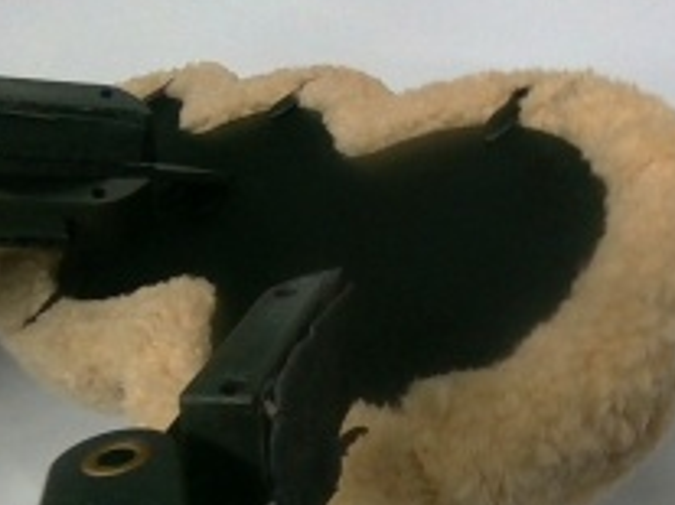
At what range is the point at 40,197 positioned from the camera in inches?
7.63

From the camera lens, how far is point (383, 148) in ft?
0.618

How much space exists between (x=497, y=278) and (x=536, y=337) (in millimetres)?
19

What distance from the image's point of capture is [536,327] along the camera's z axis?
12.8cm

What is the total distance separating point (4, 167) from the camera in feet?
0.663

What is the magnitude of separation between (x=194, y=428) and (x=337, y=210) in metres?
0.113

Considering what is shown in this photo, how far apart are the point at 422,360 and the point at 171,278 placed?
0.079m

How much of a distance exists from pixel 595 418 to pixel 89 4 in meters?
0.397

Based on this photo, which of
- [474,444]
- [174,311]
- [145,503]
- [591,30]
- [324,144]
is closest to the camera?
[145,503]

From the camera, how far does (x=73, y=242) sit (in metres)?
0.201

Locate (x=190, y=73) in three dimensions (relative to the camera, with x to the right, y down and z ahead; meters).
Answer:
(-0.051, -0.065, 0.275)

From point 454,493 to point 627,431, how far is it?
0.032 meters

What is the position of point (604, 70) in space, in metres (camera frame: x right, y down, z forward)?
(0.110, -0.075, 0.281)

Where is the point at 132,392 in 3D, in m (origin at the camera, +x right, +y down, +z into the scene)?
(-0.045, 0.032, 0.167)

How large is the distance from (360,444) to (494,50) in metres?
0.226

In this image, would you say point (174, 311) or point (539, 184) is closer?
point (539, 184)

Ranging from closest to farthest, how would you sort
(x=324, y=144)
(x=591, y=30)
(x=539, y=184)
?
(x=539, y=184), (x=324, y=144), (x=591, y=30)

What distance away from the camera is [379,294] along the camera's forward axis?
0.504ft

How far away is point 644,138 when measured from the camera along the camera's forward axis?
0.463ft

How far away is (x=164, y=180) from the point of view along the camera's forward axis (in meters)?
0.208

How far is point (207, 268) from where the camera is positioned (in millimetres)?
188

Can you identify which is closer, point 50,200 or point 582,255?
point 582,255
